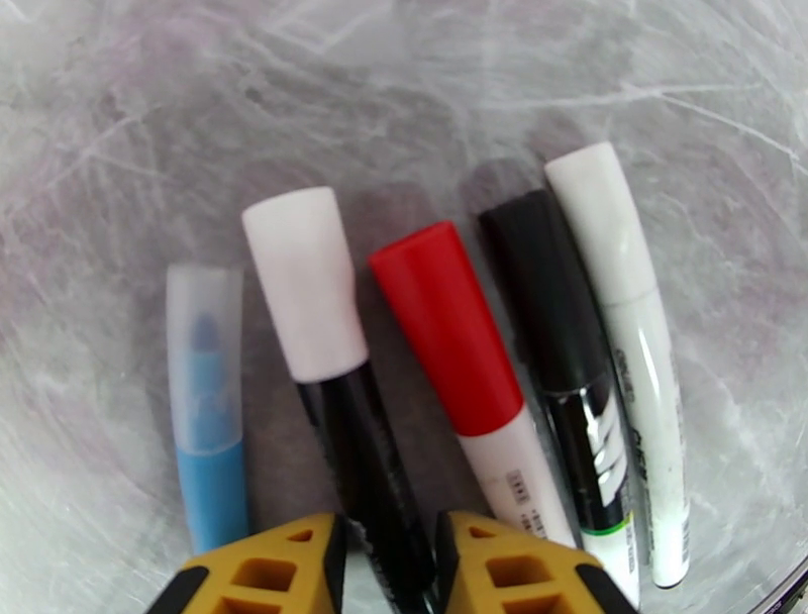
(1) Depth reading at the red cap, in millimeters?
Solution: 70
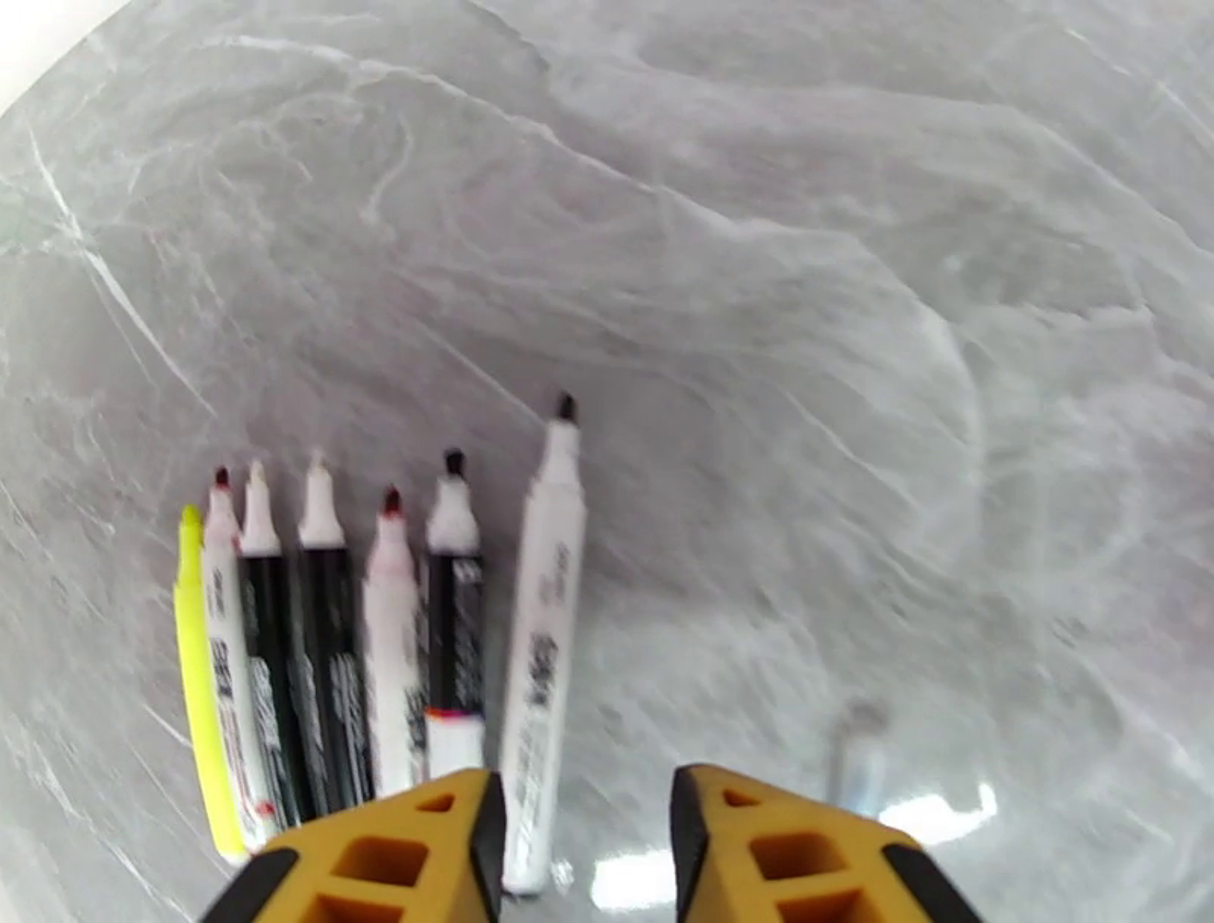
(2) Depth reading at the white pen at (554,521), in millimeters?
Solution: 157
